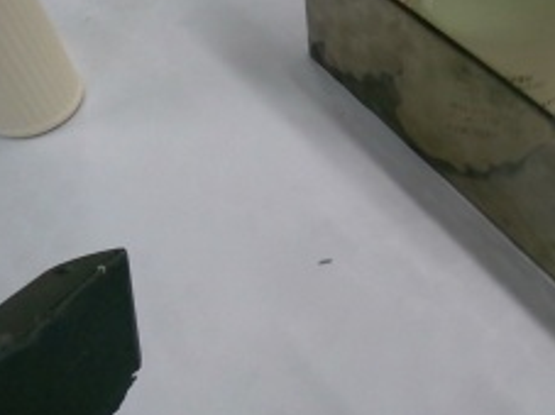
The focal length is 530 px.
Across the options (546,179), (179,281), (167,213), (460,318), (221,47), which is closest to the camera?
(546,179)

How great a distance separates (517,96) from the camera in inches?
7.30

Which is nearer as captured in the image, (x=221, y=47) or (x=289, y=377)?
(x=289, y=377)

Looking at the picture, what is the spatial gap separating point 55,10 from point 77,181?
0.145 meters

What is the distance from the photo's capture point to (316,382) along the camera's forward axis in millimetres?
210

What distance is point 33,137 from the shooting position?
0.302 m

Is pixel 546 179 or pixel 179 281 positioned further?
pixel 179 281

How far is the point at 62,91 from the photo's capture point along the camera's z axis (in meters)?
0.303

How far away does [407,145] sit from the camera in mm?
274

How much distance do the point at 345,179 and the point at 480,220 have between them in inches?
2.71

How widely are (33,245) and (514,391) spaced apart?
0.223 m

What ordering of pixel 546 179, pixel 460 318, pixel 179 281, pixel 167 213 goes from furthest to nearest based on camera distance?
pixel 167 213 → pixel 179 281 → pixel 460 318 → pixel 546 179

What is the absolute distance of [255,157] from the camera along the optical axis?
0.916 ft

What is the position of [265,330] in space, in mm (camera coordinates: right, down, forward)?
(-5, 52, 224)

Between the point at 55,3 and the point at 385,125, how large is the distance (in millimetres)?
233

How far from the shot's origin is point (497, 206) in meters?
0.228

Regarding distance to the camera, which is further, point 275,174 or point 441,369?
point 275,174

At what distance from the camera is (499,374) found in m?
0.202

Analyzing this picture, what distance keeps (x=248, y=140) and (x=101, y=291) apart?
214 mm

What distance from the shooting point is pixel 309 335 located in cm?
22.1

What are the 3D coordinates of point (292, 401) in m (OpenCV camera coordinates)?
(0.006, 0.076, 0.206)

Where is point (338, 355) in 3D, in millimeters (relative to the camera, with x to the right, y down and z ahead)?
(25, 61, 215)

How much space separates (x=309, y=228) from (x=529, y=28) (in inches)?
4.94
